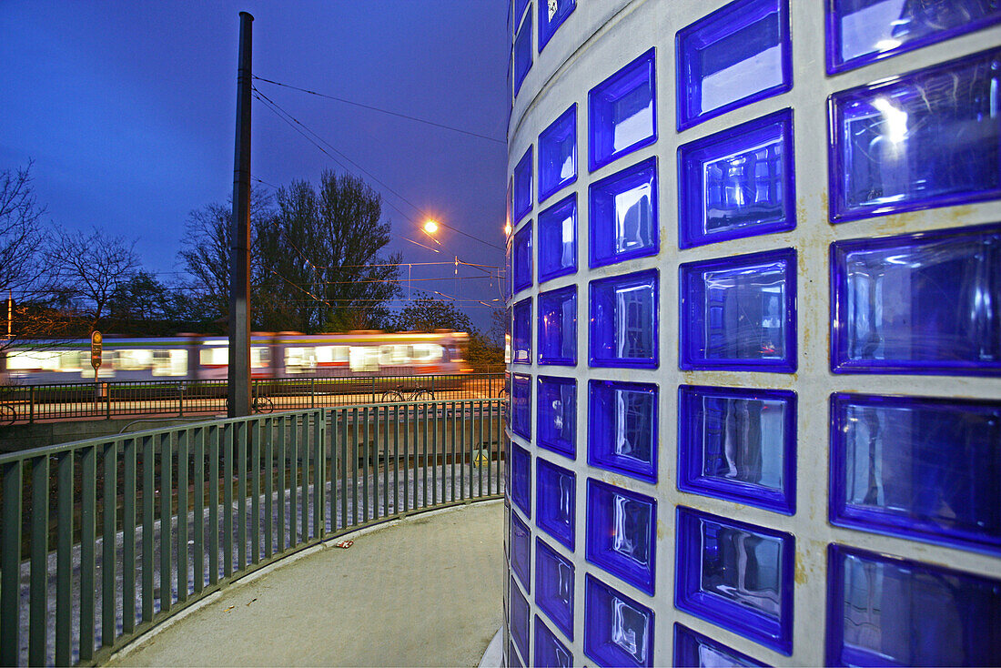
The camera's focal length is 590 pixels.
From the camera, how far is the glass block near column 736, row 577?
82.8 cm.

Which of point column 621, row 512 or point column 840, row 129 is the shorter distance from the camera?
Point column 840, row 129.

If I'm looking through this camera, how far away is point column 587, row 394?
97.5 cm.

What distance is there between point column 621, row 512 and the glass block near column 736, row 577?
18.6 cm.

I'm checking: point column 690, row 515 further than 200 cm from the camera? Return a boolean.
False

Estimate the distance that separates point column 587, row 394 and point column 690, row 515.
24.2 cm.

